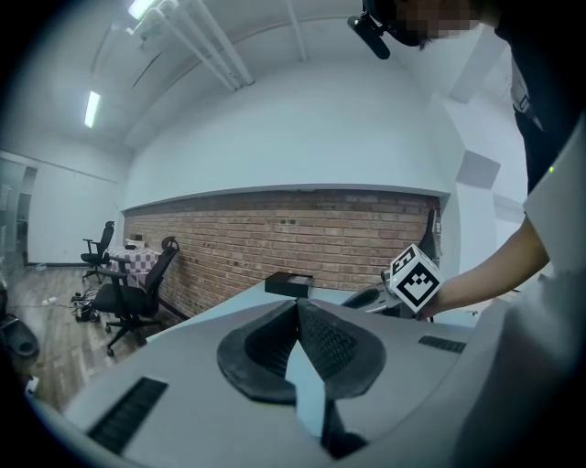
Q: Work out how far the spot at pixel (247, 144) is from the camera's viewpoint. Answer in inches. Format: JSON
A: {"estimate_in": 38.7}
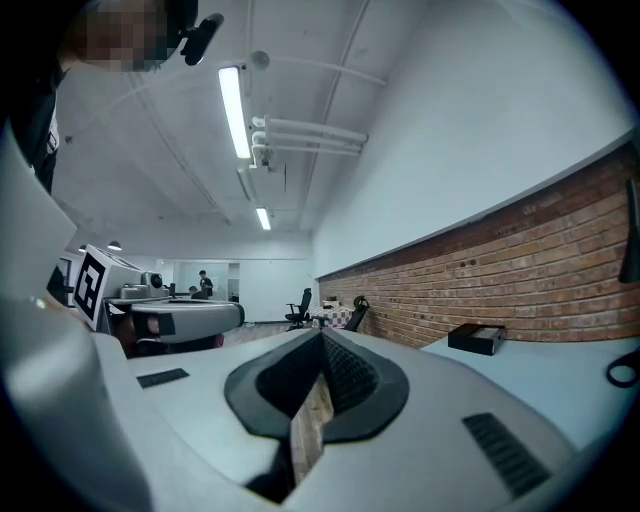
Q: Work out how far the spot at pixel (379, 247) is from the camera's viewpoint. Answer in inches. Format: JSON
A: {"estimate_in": 56.3}
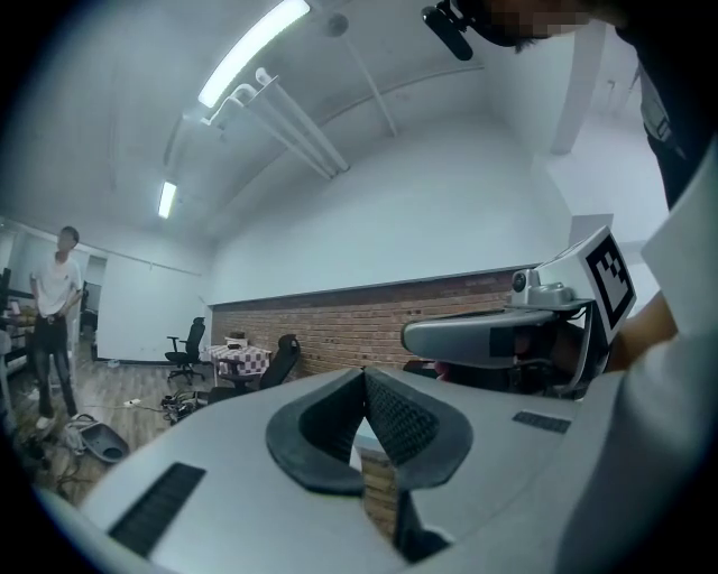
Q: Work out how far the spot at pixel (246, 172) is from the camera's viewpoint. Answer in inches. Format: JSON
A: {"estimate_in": 80.4}
